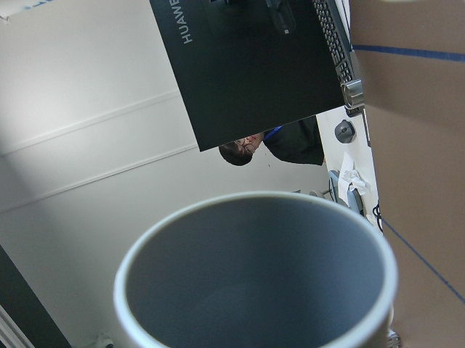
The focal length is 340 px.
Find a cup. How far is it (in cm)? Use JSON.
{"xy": [248, 270], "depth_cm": 14.2}
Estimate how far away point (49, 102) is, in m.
2.522
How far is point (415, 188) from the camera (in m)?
0.595
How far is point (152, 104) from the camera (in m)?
2.570
